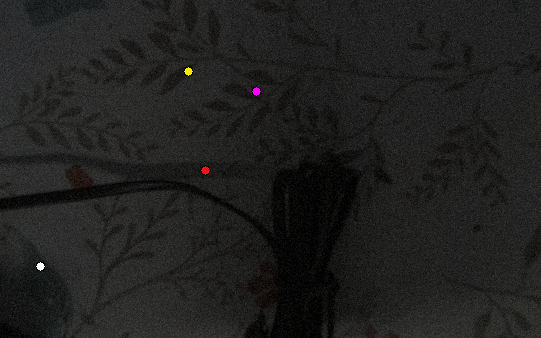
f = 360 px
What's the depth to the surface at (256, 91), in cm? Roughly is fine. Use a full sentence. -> The surface at (256, 91) sits 10cm from the camera.
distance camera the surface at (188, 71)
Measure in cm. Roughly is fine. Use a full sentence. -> Measured from the camera, the surface at (188, 71) is 10cm away.
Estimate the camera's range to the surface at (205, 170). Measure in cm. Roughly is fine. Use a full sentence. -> The surface at (205, 170) has a depth from the camera of 11cm.
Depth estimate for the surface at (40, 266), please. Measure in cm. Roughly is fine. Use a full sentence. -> The distance from the camera to the surface at (40, 266) comes out to 11cm.
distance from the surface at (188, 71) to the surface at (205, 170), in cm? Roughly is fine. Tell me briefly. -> Straight-line distance, the surface at (188, 71) to the surface at (205, 170): 3cm.
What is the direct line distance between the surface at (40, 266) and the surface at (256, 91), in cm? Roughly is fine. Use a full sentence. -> The vector from the surface at (40, 266) to the surface at (256, 91) has a length of 8cm.
